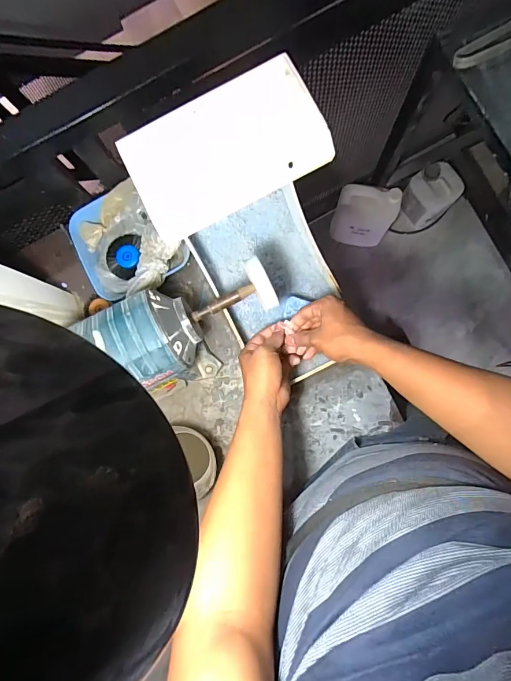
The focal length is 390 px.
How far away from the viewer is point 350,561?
0.330 metres

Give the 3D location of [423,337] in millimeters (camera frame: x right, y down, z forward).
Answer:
(585, -9, 1350)

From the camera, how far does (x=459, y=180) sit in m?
1.204

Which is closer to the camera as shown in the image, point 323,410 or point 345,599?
point 345,599

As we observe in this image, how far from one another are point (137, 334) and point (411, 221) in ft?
3.798

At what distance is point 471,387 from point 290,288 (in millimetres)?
354

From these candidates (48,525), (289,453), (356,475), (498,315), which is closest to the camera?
(48,525)

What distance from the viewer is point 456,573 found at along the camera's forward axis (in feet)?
0.877

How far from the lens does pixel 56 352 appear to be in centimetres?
12.1

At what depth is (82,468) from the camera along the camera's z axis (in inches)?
4.17

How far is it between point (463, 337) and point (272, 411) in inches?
41.28

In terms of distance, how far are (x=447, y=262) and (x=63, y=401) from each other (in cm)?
159.6

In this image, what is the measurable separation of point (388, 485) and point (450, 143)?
1206 mm

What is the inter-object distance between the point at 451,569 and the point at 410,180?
4.087 feet

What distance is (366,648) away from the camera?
0.262 m

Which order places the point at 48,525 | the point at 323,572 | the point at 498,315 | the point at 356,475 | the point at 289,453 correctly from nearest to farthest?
the point at 48,525
the point at 323,572
the point at 356,475
the point at 289,453
the point at 498,315

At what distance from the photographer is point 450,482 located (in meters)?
0.365

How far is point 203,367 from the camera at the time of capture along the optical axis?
2.188ft

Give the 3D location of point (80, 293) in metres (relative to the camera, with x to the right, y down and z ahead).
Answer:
(-0.327, -0.087, 0.721)

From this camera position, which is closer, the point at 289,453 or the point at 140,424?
the point at 140,424

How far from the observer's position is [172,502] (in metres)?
0.133

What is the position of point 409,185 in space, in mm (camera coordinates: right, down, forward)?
(498, -502, 1253)

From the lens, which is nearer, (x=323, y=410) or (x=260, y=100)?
(x=260, y=100)
